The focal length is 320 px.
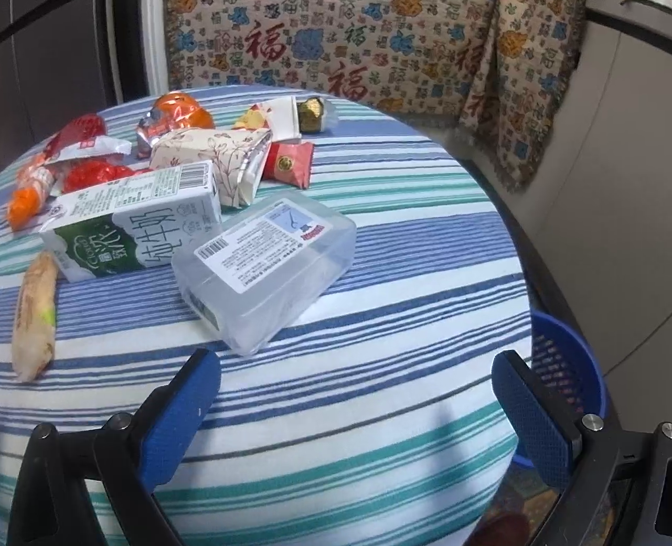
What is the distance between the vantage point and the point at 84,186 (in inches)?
7.27

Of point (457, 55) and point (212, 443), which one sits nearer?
point (212, 443)

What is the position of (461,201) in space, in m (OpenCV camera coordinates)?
(0.108, -0.061, 0.258)

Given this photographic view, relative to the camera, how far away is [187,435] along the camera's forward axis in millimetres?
85

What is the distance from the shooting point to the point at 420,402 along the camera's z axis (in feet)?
0.454

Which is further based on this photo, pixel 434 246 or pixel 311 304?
pixel 434 246

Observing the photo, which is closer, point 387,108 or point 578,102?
point 578,102

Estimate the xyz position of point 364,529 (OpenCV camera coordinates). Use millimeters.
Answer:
(9, 102, 97)

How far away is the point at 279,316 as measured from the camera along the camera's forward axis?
151 mm

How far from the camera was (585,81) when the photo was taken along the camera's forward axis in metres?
0.470

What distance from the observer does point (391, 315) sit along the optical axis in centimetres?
17.3

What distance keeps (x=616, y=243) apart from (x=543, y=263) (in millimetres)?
259

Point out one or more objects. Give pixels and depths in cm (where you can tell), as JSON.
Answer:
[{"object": "floral paper carton", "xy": [215, 160]}, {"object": "blue mesh bin", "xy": [569, 375]}, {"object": "small red packet", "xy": [291, 163], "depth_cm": 24.1}, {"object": "clear plastic box", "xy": [265, 262]}]

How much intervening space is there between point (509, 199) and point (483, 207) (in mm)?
750

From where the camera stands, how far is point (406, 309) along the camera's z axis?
6.95 inches

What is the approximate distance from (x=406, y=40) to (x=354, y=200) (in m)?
0.796

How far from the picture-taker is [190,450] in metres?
0.114

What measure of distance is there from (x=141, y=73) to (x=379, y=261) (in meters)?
0.936
